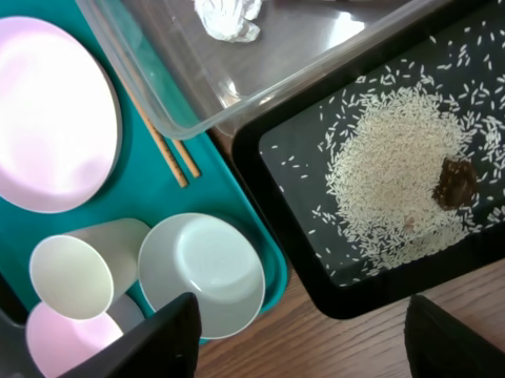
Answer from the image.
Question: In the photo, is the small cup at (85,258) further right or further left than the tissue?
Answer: left

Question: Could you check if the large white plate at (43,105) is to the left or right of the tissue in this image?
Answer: left

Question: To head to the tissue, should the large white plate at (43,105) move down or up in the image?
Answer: up

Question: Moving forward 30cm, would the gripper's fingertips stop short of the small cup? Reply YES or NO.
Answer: NO

